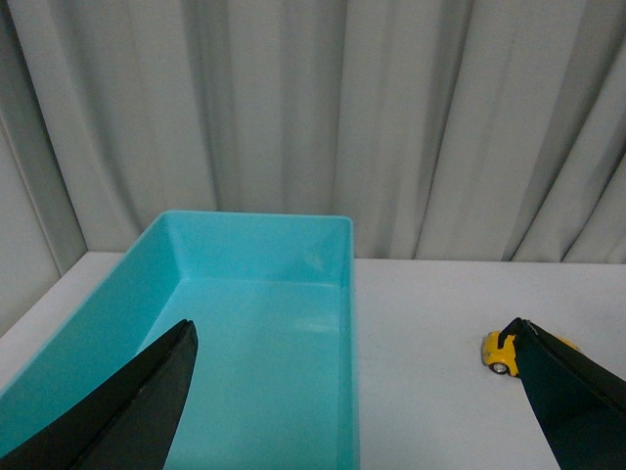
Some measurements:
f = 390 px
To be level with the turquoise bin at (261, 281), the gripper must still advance 35 cm.
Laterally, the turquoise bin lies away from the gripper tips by 8 cm left.
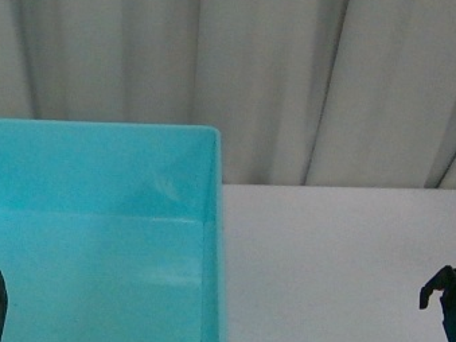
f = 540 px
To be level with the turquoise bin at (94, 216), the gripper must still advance 35 cm.
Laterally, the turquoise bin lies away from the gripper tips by 8 cm left.
